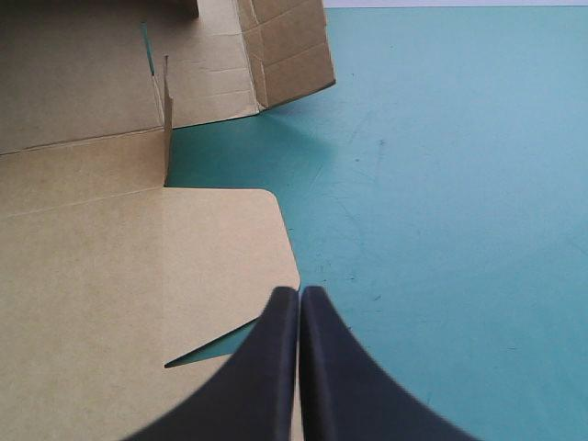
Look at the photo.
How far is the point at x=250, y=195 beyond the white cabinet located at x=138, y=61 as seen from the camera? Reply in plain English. There isn't a white cabinet in this view.
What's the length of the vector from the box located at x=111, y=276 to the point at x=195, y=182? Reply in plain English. About 11.4 centimeters, straight-line.
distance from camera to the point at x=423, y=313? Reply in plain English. 30.4 centimeters or so.
